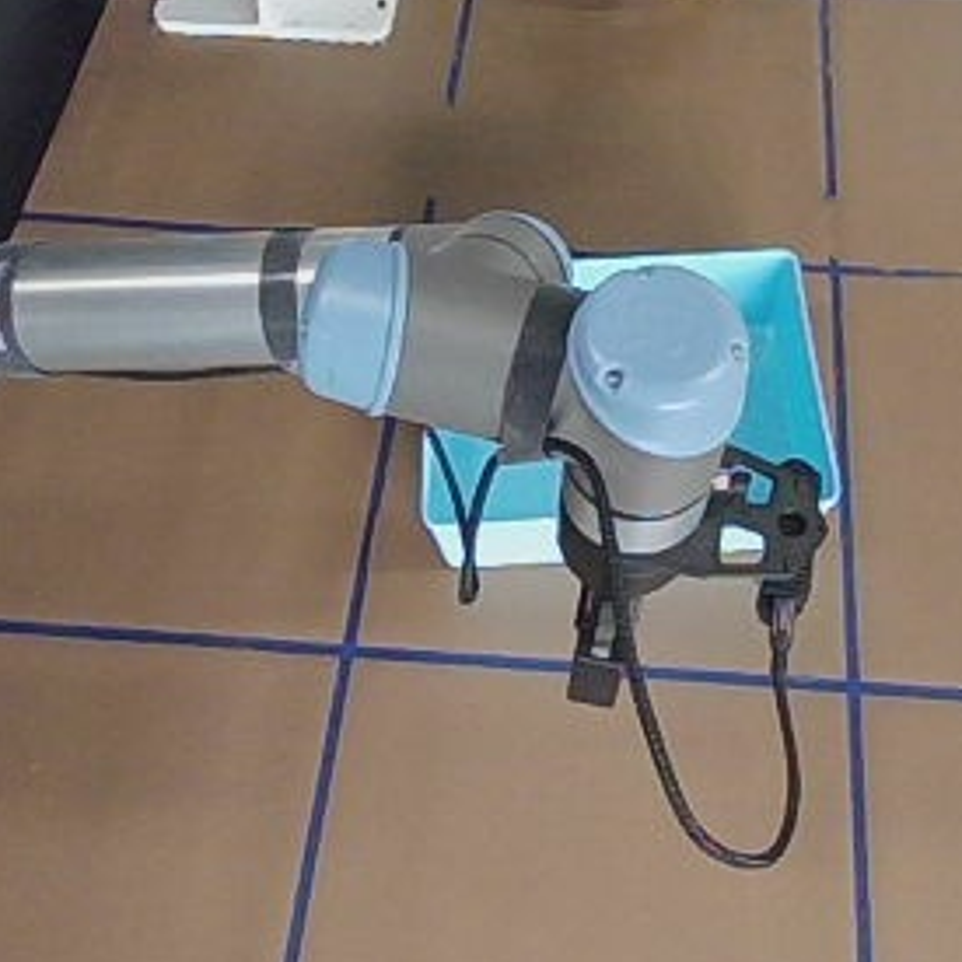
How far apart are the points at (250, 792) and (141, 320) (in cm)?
44.1
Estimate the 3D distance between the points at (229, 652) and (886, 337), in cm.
63.4
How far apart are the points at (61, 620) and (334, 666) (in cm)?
22.6
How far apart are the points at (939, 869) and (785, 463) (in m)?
0.444
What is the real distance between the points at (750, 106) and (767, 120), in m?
0.024
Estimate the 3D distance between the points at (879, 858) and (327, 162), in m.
0.816
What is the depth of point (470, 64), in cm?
139.7
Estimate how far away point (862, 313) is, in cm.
121.0
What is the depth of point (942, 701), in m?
1.004
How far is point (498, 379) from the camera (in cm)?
54.6
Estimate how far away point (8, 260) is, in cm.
71.9
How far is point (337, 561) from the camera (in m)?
1.065
